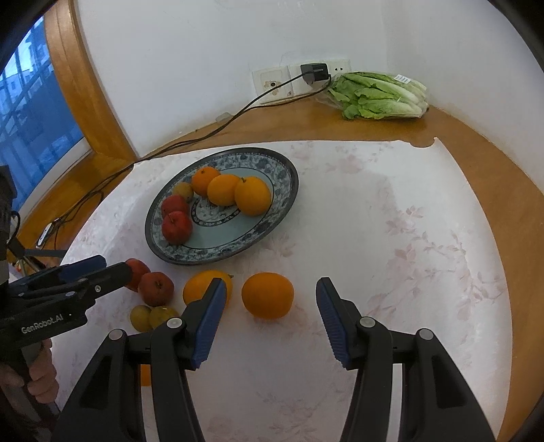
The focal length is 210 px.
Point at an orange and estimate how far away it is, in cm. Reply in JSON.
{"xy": [267, 293], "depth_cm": 12.4}
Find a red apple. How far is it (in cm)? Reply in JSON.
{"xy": [155, 289], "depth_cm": 14.3}
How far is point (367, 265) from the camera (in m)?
0.146
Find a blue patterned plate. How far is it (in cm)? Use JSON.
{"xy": [223, 232], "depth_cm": 19.2}
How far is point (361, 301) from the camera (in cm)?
13.1
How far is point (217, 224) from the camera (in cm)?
20.1
